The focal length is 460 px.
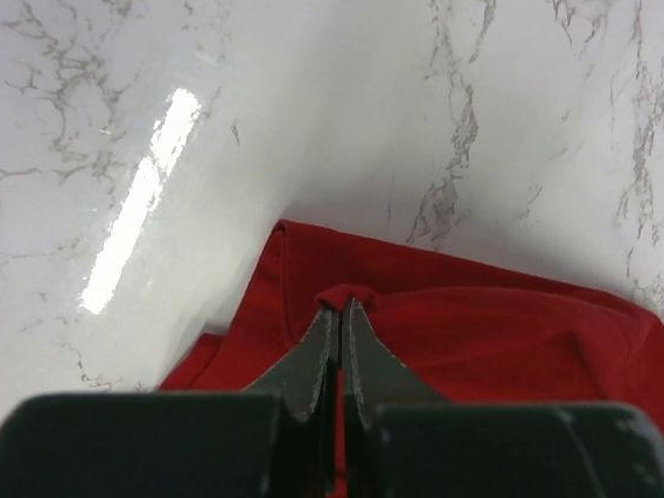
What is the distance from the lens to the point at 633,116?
8.24 inches

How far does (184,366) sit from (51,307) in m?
0.060

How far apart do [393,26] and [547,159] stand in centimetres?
9.4

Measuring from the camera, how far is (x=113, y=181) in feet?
0.595

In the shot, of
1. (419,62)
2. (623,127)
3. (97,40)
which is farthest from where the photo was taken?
(623,127)

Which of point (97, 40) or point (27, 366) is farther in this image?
point (27, 366)

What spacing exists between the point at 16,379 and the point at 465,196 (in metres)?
0.215

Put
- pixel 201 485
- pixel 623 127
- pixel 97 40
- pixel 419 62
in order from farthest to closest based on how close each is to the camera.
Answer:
pixel 623 127
pixel 419 62
pixel 97 40
pixel 201 485

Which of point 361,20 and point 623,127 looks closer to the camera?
point 361,20

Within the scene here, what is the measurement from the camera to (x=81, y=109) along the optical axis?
17.1 cm

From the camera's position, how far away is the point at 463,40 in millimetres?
186

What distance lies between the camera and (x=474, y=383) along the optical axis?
23.5 centimetres

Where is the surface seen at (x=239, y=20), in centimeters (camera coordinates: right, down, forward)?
(-3.4, -8.5, 17.0)

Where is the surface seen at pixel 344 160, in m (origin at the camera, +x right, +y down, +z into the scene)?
(0.006, -0.037, 0.194)

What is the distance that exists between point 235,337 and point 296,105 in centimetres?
10.3

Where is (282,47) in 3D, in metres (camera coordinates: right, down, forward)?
(-0.019, -0.077, 0.176)

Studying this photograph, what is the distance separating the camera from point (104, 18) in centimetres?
16.3

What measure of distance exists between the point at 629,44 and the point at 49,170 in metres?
0.248

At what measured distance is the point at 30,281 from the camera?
189 mm

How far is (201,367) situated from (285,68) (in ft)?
0.435

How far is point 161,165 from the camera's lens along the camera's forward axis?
0.599ft

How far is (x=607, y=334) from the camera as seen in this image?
0.233 metres

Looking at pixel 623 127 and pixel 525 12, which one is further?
pixel 623 127
